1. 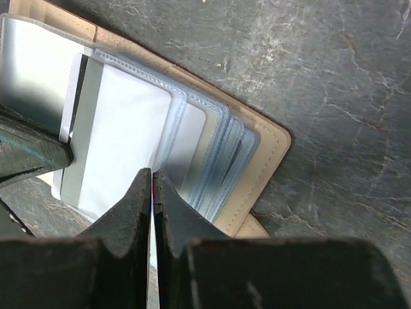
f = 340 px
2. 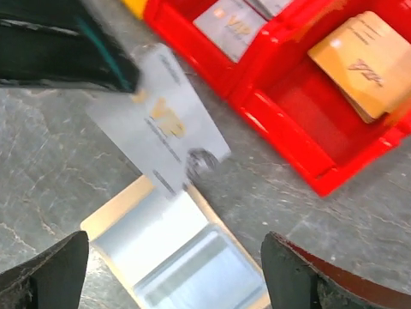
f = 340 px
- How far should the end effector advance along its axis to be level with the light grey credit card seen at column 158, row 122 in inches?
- 2.9 in
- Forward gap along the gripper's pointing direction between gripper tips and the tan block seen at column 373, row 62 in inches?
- 8.0 in
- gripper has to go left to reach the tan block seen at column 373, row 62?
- No
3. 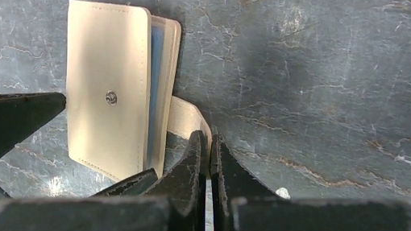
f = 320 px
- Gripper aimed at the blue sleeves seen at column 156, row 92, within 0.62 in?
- No
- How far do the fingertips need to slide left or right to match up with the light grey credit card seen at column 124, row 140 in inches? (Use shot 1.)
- 0.5 in left
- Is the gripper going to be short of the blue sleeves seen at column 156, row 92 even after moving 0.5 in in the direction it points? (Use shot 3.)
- Yes
